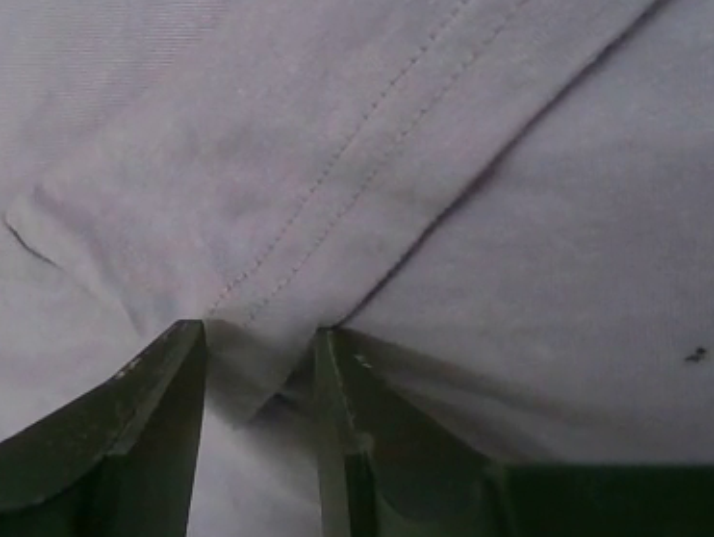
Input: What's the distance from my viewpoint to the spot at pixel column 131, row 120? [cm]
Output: Around 15.7 cm
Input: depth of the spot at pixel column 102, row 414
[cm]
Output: Around 9.5 cm
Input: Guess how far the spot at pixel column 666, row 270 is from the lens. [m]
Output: Around 0.117 m
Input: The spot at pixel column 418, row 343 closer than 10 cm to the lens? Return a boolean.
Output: False
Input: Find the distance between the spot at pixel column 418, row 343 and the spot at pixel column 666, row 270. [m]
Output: Around 0.044 m
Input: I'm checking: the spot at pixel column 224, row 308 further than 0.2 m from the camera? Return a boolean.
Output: False
